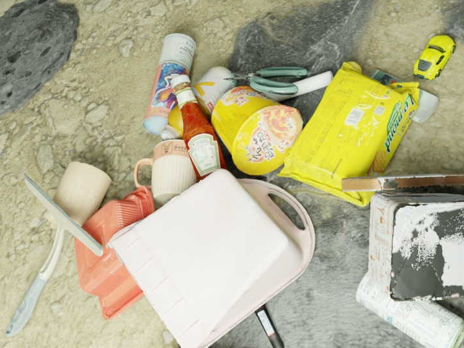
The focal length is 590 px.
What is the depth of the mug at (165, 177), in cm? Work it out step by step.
Opposite edges: (136, 186), (188, 152)
Actual size ≈ 10.9 cm
Apparent size = √((188 − 136)² + (186 − 152)²) = 62 px
Distance = focal length × actual size / apparent size = 590 × 10.9 / 62 = 103.7 cm
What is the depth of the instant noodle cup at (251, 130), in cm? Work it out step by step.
Opposite edges: (214, 106), (289, 149)
Actual size ≈ 15.2 cm
Apparent size = √((289 − 214)² + (149 − 106)²) = 86 px
Distance = focal length × actual size / apparent size = 590 × 15.2 / 86 = 104.3 cm
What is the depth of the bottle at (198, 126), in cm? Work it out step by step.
Opposite edges: (178, 75), (212, 172)
Actual size ≈ 17.8 cm
Apparent size = √((212 − 178)² + (172 − 75)²) = 103 px
Distance = focal length × actual size / apparent size = 590 × 17.8 / 103 = 102.0 cm
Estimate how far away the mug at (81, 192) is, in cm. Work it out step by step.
Opposite edges: (94, 165), (68, 215)
Actual size ≈ 10.2 cm
Apparent size = √((94 − 68)² + (215 − 165)²) = 56 px
Distance = focal length × actual size / apparent size = 590 × 10.2 / 56 = 107.5 cm
